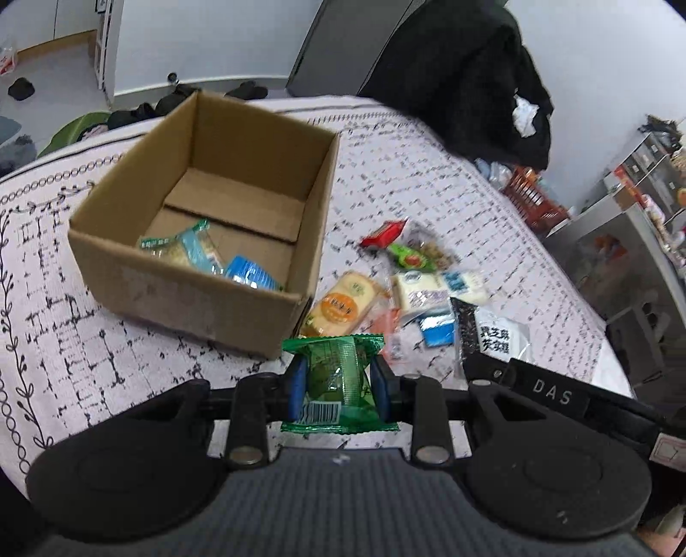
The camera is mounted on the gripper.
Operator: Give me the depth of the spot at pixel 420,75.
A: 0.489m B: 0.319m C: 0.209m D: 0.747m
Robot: A
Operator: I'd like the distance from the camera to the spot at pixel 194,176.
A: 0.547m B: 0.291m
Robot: B
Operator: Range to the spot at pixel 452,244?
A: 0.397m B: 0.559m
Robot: A
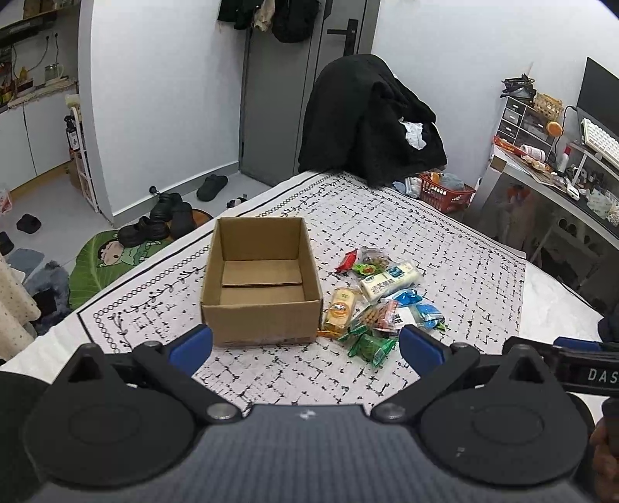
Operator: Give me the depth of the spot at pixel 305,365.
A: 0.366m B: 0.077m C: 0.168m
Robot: A
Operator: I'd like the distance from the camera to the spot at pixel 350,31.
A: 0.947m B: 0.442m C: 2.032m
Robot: A
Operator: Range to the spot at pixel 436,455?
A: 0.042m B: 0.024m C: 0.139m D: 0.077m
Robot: A
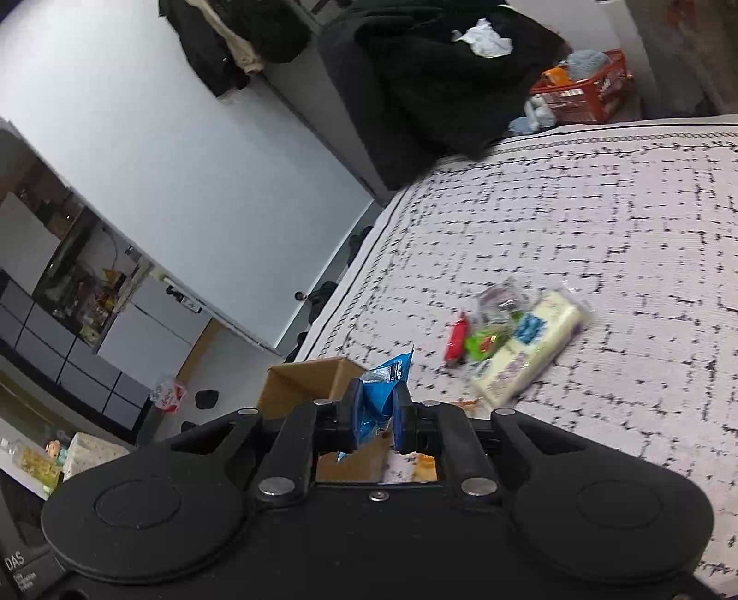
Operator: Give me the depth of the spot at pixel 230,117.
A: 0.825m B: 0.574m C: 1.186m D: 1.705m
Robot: C
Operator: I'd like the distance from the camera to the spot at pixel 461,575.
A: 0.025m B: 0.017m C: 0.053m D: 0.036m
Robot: D
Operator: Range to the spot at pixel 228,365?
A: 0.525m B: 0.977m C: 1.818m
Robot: C
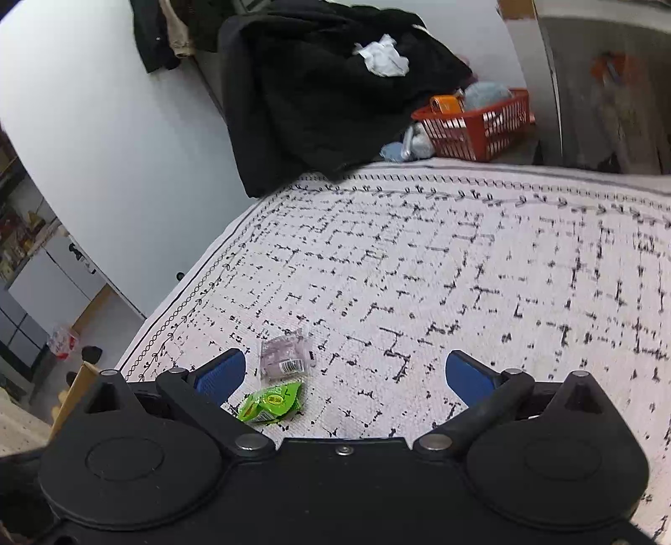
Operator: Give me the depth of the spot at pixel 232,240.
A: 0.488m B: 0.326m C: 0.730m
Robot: A
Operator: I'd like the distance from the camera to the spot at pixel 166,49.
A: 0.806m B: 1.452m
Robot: A
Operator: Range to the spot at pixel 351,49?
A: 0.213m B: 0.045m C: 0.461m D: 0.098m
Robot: C
